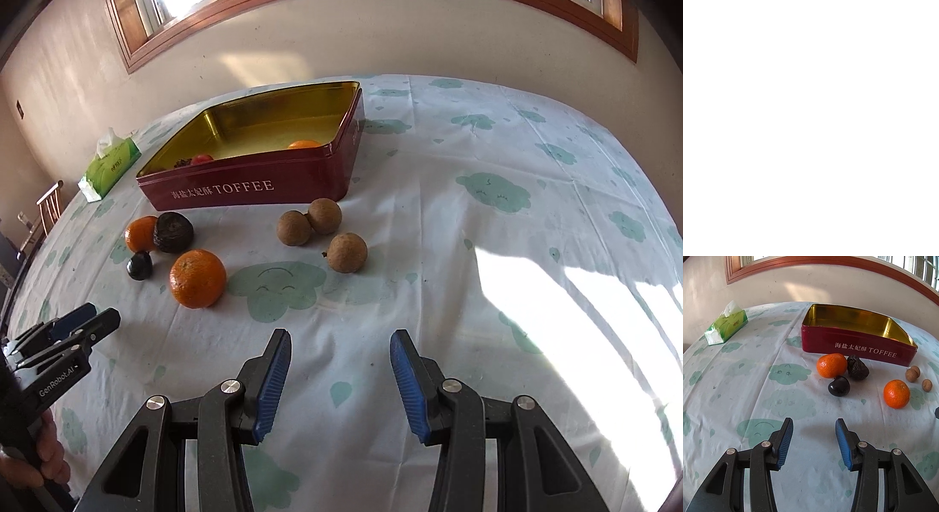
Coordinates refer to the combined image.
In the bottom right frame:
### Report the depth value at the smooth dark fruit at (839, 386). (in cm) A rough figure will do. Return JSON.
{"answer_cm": 14}

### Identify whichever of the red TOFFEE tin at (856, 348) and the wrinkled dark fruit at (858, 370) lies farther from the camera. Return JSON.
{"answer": "red TOFFEE tin"}

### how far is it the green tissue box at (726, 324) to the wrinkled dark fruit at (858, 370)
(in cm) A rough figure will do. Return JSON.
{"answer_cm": 36}

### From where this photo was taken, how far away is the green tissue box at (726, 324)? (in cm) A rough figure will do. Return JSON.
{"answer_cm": 25}

